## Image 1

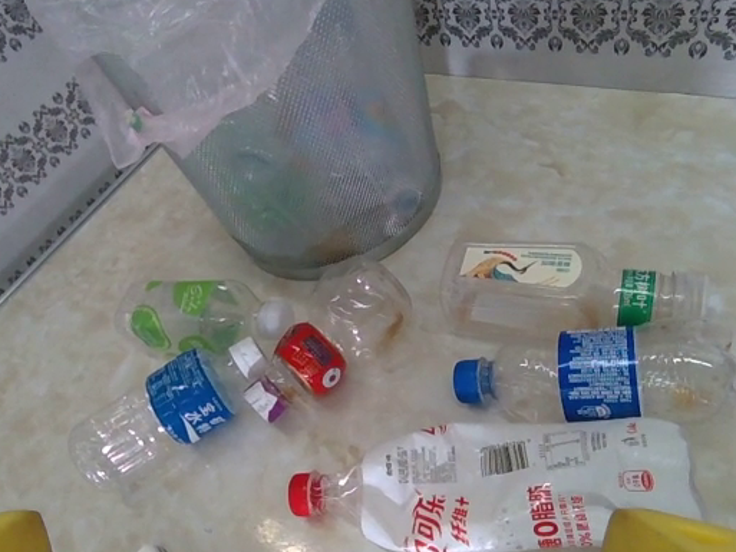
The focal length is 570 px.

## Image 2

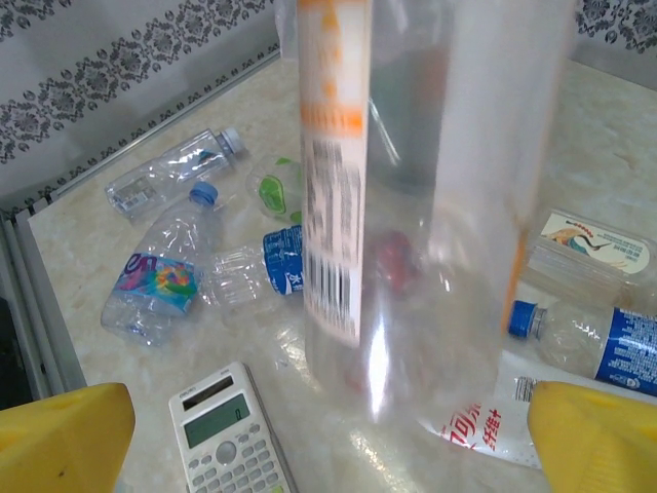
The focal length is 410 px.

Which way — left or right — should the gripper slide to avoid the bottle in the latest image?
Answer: right
